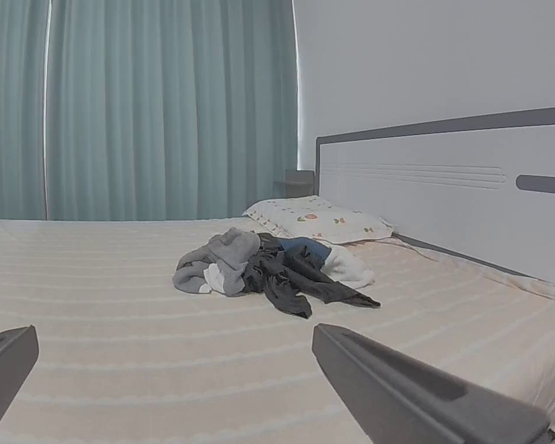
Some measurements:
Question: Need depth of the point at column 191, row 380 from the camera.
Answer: 0.41 metres

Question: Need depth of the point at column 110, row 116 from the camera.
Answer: 1.57 metres

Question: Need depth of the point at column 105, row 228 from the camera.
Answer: 1.27 metres

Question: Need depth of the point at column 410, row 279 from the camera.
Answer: 0.86 metres

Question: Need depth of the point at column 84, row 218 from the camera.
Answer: 1.62 metres

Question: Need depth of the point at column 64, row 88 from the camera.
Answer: 1.41 metres

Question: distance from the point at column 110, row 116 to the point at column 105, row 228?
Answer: 0.78 metres

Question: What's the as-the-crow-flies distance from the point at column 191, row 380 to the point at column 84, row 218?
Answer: 1.65 metres

